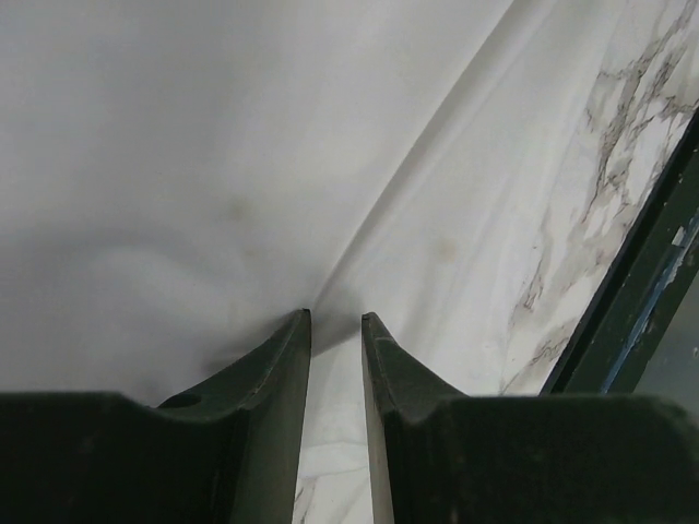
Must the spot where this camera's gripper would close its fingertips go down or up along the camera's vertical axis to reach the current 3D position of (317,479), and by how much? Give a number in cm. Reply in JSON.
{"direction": "down", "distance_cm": 7.2}

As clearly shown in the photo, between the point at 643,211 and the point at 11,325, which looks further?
the point at 643,211

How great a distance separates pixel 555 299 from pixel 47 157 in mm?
253

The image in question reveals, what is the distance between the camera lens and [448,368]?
212 millimetres

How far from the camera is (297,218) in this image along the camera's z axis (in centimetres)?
13.7

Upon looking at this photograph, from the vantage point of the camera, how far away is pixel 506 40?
168mm

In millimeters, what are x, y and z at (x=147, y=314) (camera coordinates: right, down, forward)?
(-58, 14, 121)

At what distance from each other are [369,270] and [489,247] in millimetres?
71

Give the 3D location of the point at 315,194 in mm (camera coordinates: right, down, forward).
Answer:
(-12, -23, 138)

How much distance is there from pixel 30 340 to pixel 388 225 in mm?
115

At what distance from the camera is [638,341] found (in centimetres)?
34.8

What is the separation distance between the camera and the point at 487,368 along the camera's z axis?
234 mm

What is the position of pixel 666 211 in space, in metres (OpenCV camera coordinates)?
(0.238, -0.042, 0.321)

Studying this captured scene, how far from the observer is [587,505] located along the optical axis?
0.095 ft

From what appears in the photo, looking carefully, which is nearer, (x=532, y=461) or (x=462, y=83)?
(x=532, y=461)

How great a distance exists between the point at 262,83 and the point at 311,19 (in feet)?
0.078

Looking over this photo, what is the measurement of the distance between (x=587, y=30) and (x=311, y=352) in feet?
0.631

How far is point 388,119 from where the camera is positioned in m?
0.146

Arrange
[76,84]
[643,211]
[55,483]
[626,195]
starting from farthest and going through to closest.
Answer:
[643,211] > [626,195] > [76,84] > [55,483]

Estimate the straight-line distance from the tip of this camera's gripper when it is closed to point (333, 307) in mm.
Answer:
10

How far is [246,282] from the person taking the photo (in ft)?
0.442

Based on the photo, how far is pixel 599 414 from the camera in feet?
0.108

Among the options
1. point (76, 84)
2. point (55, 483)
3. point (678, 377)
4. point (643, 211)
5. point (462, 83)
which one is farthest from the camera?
point (678, 377)

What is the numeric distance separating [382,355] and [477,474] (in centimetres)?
7.0

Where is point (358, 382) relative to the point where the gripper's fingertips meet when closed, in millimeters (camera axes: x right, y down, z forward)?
(9, 29, 29)

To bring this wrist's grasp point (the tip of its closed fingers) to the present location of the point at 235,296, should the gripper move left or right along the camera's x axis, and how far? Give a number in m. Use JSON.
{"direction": "left", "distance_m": 0.030}

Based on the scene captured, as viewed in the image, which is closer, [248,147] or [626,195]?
[248,147]
